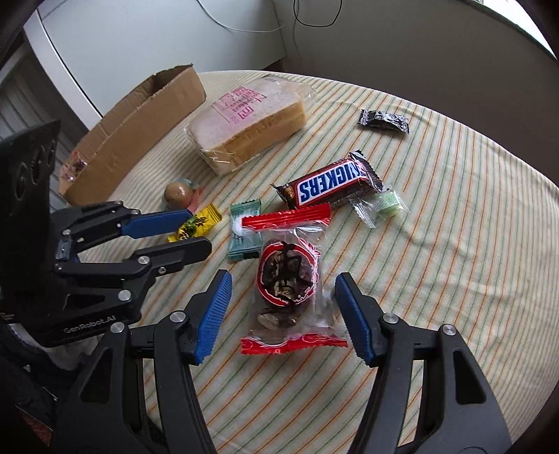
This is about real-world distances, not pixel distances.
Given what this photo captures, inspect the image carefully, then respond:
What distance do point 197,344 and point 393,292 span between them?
0.366 feet

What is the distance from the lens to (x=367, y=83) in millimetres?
535

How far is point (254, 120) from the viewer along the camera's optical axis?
0.163 meters

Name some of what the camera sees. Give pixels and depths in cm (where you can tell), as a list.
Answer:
- mint-green candy (244, 232)
- bagged bread (251, 118): 16.2 cm
- cardboard box (136, 129): 21.3 cm
- red-edged clear pastry packet (288, 279)

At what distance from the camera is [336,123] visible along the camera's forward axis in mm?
195

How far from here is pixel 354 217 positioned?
145mm

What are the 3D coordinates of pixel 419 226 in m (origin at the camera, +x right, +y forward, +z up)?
(0.098, 0.130, -0.004)

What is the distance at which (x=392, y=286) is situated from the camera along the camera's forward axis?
0.116 meters

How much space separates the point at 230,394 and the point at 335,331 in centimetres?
8.0

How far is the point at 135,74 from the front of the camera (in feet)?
1.037

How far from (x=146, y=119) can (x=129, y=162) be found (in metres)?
0.062

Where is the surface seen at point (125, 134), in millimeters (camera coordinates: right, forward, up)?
(-194, 203, 107)

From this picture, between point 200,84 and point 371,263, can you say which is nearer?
point 371,263

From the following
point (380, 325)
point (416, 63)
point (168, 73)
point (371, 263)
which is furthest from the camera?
point (416, 63)

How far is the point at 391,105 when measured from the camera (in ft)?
0.638

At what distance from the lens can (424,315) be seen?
10.2 cm

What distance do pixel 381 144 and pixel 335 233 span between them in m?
0.099

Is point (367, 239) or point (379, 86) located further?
point (379, 86)
